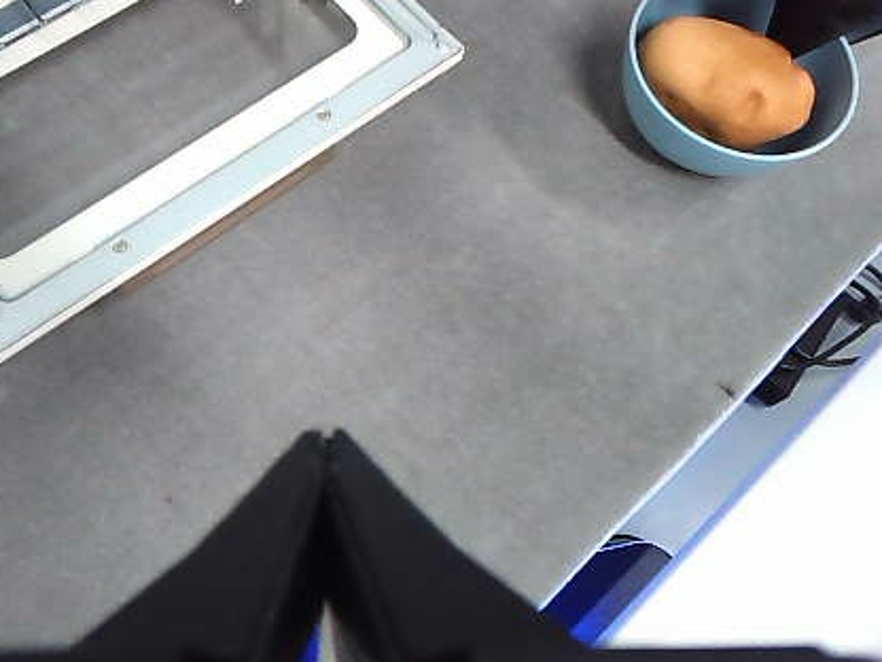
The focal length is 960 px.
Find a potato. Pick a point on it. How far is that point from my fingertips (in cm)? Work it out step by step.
Where the fingertips would meet: at (331, 500), depth: about 12.3 cm
Potato: at (728, 81), depth: about 48.8 cm
Ahead = object depth - fingertip depth = 48.8 - 12.3 = 36.5 cm
Right of the fingertips: about 20.3 cm
Down from the fingertips: about -12.4 cm
Total distance = sqrt(ahead^2 + right^2 + down^2) = sqrt(36.5^2 + 20.3^2 + (-12.4)^2) = 43.6 cm
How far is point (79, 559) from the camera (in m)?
0.430
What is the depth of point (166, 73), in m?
0.536
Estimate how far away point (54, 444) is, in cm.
44.9
